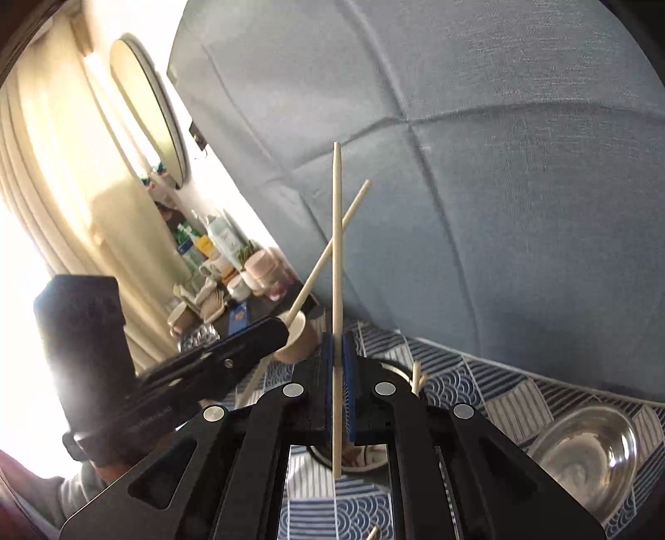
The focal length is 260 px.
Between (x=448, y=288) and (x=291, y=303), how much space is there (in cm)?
38.0

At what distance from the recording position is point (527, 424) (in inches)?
7.84

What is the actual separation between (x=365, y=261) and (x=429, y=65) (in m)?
0.245

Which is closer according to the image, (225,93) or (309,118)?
(309,118)

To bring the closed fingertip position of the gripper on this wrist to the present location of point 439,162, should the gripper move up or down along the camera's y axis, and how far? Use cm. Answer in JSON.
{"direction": "up", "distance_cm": 11.8}

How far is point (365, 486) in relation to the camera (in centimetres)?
24.3

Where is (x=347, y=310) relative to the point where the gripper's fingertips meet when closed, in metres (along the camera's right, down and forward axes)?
(0.028, 0.031, 0.367)

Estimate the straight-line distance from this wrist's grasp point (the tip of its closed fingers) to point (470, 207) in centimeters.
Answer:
14.0

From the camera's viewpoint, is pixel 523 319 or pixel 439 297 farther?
pixel 439 297

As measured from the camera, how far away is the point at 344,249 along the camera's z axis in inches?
13.43

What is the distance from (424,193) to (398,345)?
28.1cm

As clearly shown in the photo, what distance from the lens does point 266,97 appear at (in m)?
0.217

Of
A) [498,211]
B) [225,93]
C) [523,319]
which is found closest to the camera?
[498,211]

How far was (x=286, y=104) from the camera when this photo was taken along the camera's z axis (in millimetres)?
210

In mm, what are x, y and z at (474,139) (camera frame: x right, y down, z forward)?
(91, -87, 128)

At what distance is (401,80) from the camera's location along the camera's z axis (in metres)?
0.130

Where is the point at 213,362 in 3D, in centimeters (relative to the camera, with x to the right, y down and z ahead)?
(-6.3, 4.6, 11.9)

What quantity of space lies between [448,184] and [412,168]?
31 mm

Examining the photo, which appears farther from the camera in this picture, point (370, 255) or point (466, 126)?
point (370, 255)

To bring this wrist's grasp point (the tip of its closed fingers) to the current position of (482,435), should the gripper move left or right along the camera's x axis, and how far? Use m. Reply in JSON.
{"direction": "right", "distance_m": 0.041}

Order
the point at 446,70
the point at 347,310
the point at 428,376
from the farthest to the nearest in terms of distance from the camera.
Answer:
1. the point at 347,310
2. the point at 428,376
3. the point at 446,70

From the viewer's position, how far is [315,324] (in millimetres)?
542

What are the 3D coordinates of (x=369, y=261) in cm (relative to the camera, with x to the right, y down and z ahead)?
(4.7, -1.9, 32.0)

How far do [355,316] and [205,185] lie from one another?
0.481 metres

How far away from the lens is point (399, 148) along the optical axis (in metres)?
0.173

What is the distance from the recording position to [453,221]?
0.188m

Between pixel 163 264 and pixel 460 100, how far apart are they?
3.578 feet
